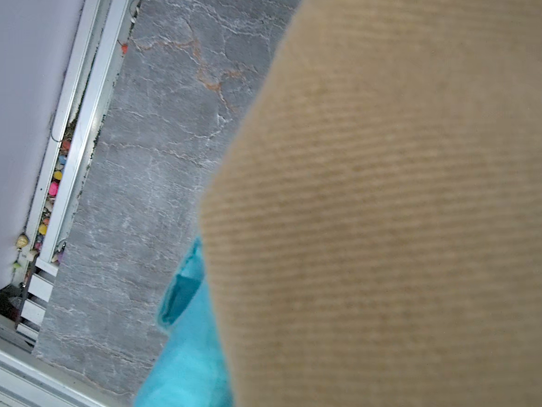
### Need to know the nearer one: pixel (172, 203) or pixel (16, 334). Answer in JSON.
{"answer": "pixel (172, 203)"}

### Tell me how far into the scene pixel (96, 95) sits, measured from the camera. Give it in meters. Answer in JSON.
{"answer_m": 0.268}

### How much distance separates the camera from pixel (364, 384) in meters? Answer in JSON.
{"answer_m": 0.040}

### Estimate how far pixel (16, 334) lies from pixel (364, 384) in the physical scene. Give it in meters. Answer in JSON.
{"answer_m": 0.409}

